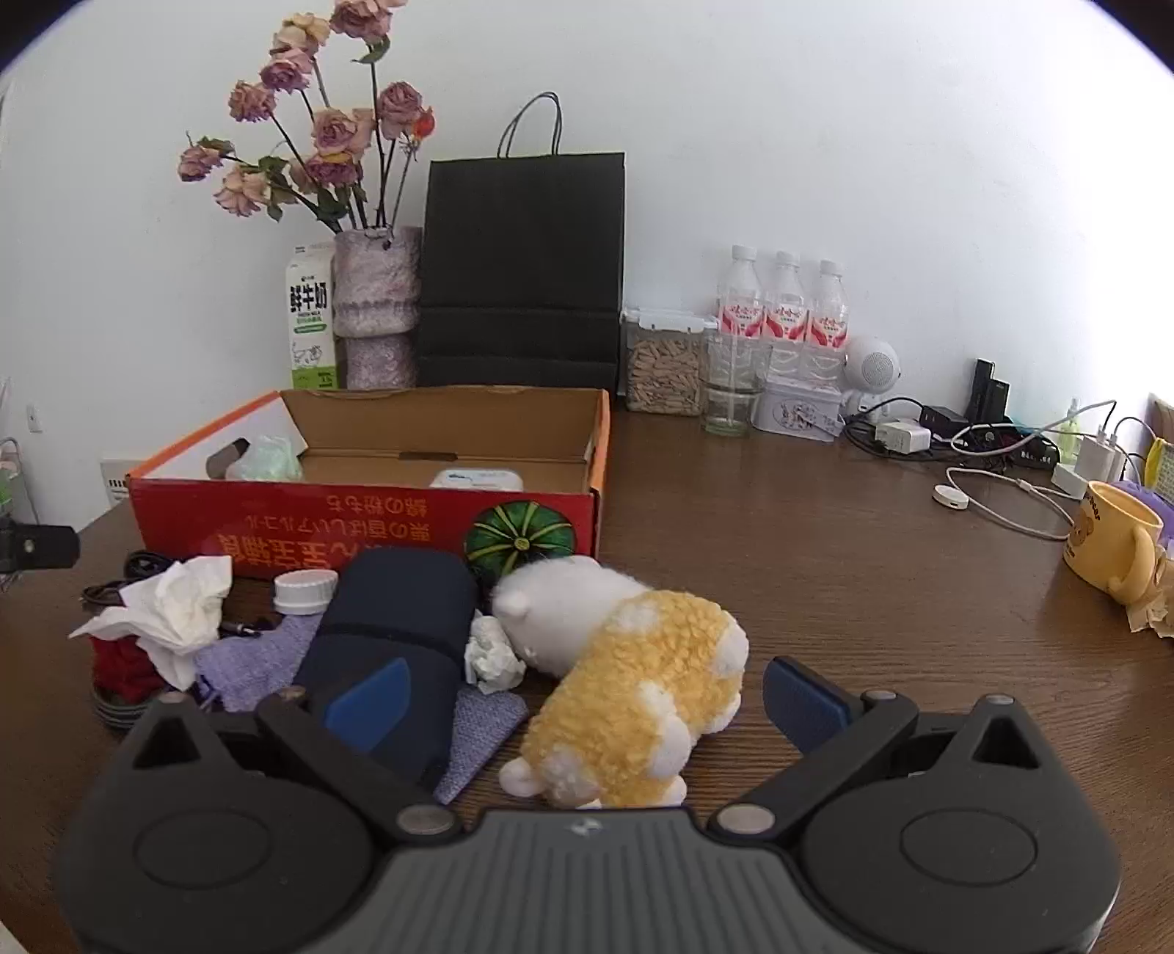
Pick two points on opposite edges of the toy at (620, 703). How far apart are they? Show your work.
Physical size ≈ 4.9 cm
Endpoints: (569, 672), (692, 748)
Size in the image = sqrt((692 - 569)^2 + (748 - 672)^2) = 145 px
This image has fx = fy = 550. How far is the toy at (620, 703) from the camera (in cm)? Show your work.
Distance = focal length * physical size / size in the image = 550 * 4.9 / 145 = 18.6 cm
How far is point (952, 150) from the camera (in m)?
0.525
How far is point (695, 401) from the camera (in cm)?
66.1
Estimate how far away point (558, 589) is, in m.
0.233
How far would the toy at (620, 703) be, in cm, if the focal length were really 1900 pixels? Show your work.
Distance = focal length * physical size / size in the image = 1900 * 4.9 / 145 = 64.2 cm
